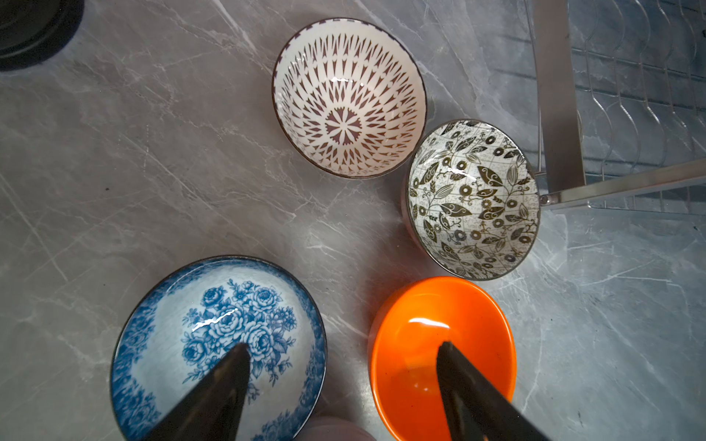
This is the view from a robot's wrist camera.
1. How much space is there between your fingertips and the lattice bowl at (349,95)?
20 centimetres.
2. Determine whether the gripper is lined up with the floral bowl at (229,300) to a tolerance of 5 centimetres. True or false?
False.
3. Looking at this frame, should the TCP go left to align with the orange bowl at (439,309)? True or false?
False.
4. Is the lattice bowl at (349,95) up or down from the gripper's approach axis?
Up.
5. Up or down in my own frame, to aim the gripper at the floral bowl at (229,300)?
Down.
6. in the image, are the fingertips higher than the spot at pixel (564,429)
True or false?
True.
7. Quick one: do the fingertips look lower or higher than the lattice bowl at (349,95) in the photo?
Lower.
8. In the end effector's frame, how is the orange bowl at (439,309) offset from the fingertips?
Right by 8 centimetres, down by 6 centimetres and forward by 8 centimetres.
